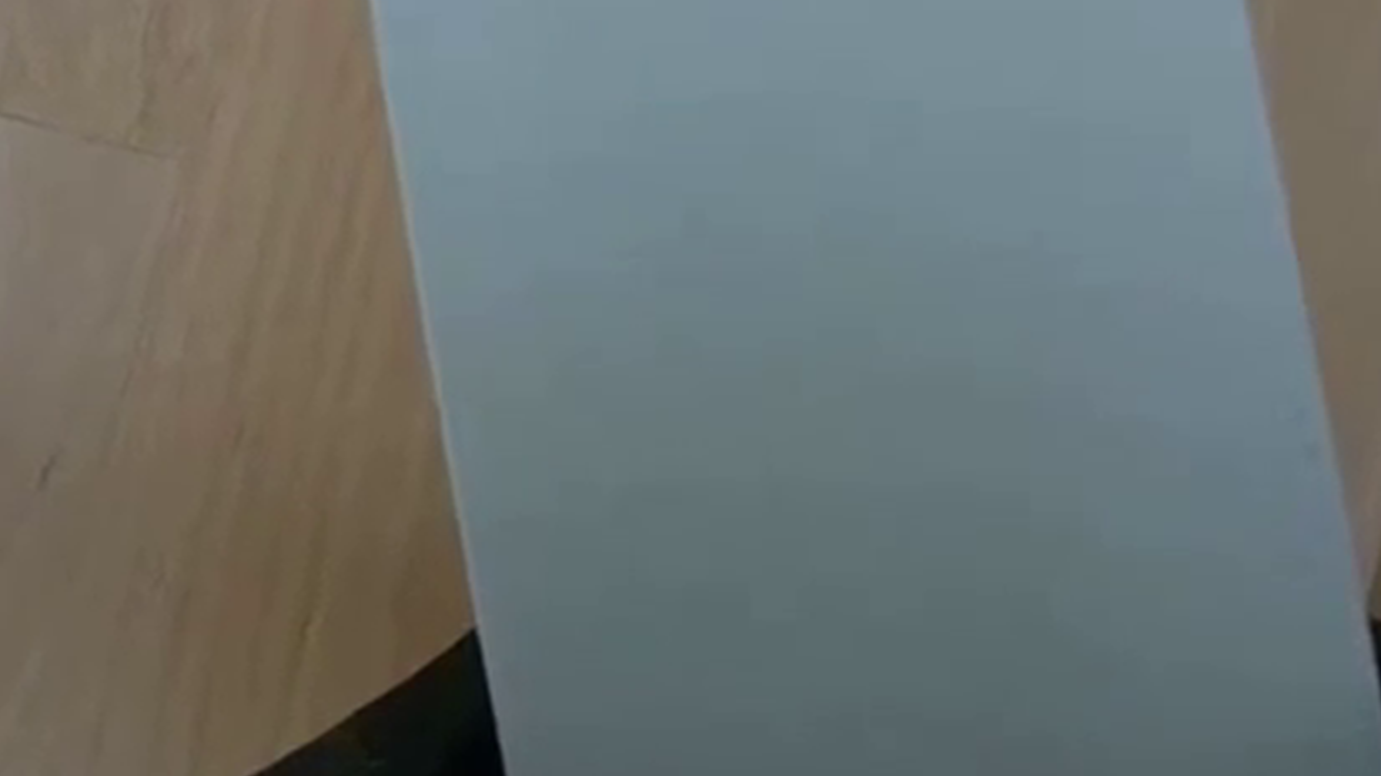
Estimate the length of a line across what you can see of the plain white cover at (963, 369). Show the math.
True span: about 6.1 cm
Edges: (451, 462), (1300, 308)
Span in the image = sqrt((1300 - 451)^2 + (462 - 308)^2) = 863 px
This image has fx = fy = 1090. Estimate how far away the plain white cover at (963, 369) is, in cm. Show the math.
Depth = focal length * true span / span in the image = 1090 * 6.1 / 863 = 7.7 cm
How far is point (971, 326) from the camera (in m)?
0.075
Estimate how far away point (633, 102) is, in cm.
7.5
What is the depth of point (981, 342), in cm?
7.5
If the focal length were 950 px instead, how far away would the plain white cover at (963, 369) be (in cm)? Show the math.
Depth = focal length * true span / span in the image = 950 * 6.1 / 863 = 6.7 cm
